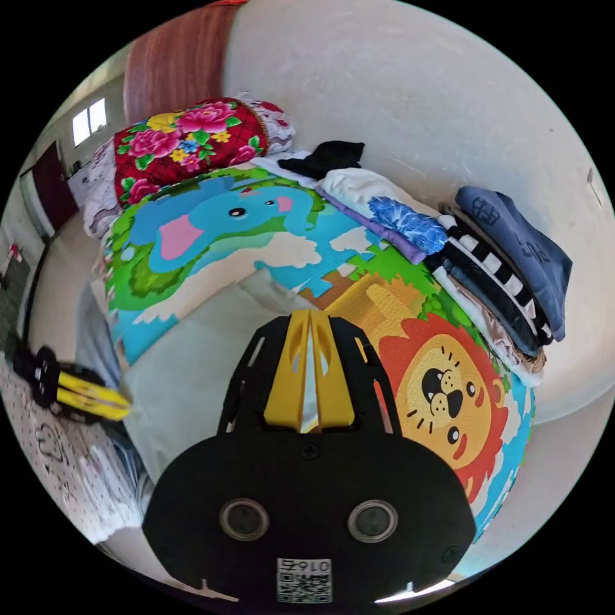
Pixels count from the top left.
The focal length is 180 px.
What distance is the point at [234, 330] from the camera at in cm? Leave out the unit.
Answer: 30.4
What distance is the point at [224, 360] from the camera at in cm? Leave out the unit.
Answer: 27.6
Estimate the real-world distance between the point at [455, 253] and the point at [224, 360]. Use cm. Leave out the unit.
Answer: 62.5
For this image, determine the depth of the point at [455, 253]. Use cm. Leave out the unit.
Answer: 39.8
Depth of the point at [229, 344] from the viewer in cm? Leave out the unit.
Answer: 29.0
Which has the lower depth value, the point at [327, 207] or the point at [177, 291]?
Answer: point at [177, 291]
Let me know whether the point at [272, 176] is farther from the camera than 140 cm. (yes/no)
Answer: no
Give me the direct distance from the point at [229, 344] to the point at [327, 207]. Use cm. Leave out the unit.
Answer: 56.6
